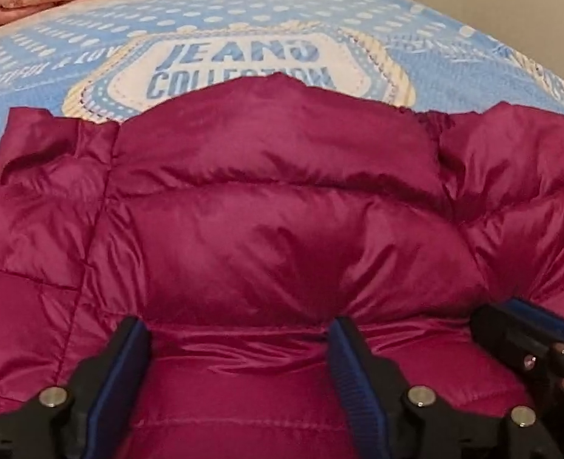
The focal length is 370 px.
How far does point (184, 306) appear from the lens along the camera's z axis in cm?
11.8

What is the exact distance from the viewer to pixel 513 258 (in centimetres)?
13.9

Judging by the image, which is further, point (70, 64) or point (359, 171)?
point (70, 64)

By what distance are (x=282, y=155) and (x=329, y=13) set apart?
0.49 m

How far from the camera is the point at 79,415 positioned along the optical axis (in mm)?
64

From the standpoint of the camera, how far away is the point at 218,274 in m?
0.12

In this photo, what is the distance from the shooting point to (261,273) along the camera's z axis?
0.12 meters

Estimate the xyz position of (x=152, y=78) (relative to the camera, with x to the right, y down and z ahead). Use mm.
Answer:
(-114, -138, 301)

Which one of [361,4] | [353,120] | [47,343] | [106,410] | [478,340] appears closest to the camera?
[106,410]

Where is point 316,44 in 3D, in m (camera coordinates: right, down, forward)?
(0.044, -0.205, 0.379)

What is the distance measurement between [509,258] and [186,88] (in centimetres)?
26.0

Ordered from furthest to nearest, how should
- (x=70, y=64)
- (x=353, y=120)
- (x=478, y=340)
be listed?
(x=70, y=64) > (x=353, y=120) > (x=478, y=340)

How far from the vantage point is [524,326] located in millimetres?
113

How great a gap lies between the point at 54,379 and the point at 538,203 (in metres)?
0.21

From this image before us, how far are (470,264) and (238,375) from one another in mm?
98

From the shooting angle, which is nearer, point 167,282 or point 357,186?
point 167,282

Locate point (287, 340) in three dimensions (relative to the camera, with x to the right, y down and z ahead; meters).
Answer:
(0.002, 0.037, 0.121)

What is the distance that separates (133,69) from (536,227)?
35.4 cm

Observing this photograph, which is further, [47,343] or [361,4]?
[361,4]

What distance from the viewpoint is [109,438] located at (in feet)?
0.23

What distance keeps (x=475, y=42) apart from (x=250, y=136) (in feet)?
1.69

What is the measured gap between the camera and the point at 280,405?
102mm

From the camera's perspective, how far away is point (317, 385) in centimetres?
10.9
